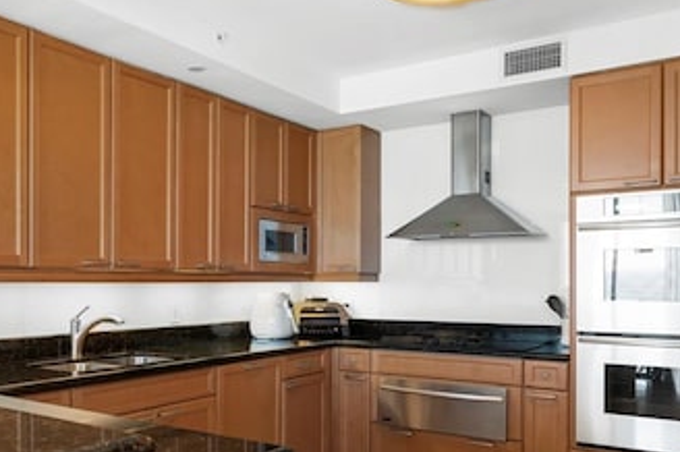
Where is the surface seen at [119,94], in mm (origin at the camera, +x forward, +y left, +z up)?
(3142, 1038, 615)

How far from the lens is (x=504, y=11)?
3381 mm

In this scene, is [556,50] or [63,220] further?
[556,50]

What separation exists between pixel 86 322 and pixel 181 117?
1.17 m

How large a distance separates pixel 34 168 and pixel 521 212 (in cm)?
286

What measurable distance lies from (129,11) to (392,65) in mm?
1712

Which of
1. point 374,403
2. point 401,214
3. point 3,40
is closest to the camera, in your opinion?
point 3,40

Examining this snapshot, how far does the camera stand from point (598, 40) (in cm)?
362

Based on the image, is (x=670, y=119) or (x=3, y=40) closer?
(x=3, y=40)

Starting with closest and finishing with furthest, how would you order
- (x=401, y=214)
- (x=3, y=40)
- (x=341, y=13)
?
(x=3, y=40) < (x=341, y=13) < (x=401, y=214)

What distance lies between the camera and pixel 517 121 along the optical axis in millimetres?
4387

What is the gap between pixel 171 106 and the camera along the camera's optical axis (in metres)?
3.48

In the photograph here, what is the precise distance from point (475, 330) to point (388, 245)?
83 cm

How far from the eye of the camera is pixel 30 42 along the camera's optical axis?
2712mm

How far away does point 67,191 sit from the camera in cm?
283

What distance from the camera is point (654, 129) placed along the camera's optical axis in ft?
11.4

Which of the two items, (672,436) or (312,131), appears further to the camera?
(312,131)

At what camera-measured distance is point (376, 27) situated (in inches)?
138

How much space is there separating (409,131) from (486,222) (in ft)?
3.10

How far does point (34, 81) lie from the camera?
8.89 ft

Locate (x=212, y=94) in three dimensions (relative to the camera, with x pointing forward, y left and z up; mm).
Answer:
(3772, 713, 720)

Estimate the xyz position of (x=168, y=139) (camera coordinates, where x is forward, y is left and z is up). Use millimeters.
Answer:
(3442, 879, 437)

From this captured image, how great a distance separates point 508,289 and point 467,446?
41.3 inches
